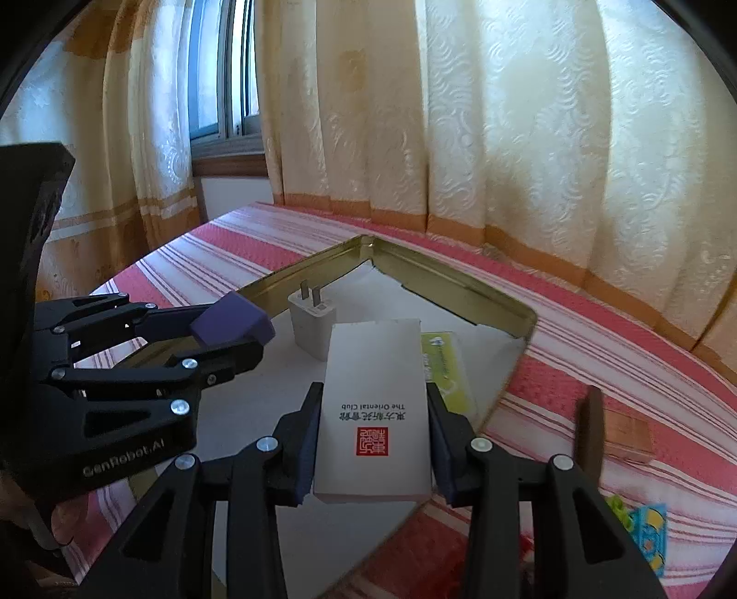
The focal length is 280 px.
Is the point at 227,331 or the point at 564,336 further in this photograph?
the point at 564,336

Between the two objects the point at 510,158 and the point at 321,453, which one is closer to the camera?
the point at 321,453

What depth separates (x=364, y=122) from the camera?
13.53 inches

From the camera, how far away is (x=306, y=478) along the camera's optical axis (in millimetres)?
76

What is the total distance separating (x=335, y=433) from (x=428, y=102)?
36.7 centimetres

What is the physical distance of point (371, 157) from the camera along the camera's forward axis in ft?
1.224

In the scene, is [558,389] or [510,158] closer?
[558,389]

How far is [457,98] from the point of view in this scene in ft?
0.810

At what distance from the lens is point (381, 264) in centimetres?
30.7

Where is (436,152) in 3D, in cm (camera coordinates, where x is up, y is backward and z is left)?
(21.3, -31.5, -8.4)

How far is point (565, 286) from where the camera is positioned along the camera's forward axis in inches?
12.87

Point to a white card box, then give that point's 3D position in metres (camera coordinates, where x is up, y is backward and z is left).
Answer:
[374,413], at (-0.035, -0.098, -0.001)

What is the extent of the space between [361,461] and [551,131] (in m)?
0.366

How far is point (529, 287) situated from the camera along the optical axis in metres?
0.323

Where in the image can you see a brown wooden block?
(628, 437)

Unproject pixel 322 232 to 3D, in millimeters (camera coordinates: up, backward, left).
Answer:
(129, -417, 76)

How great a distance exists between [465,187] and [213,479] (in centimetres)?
38.3

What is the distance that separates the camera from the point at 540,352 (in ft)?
0.783

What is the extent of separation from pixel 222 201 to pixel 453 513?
2.917ft
